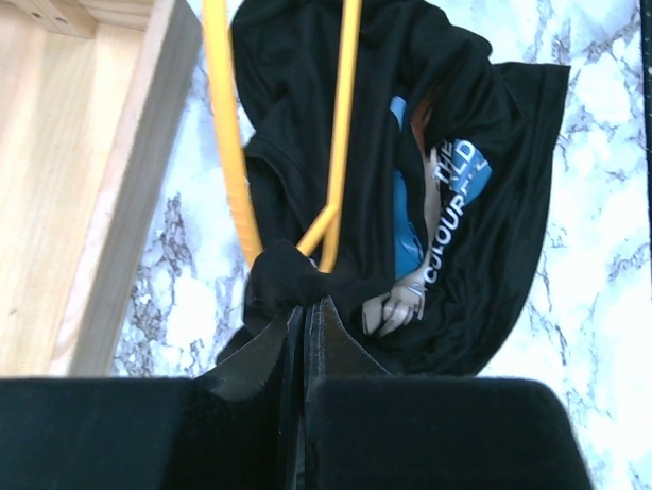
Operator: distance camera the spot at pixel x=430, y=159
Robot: 309 mm.
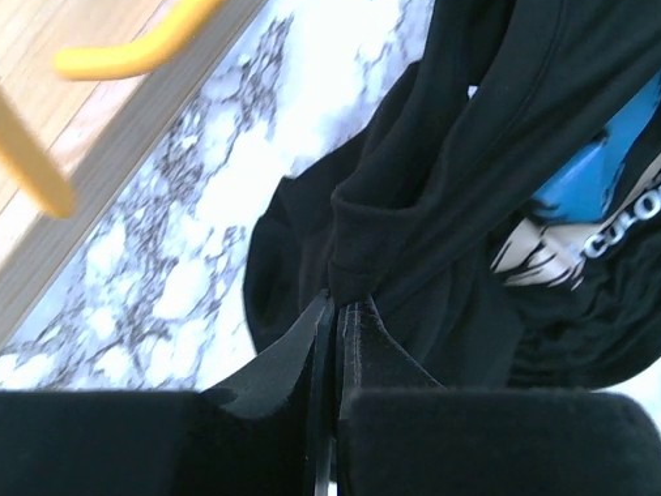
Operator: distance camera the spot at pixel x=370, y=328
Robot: 108 mm.
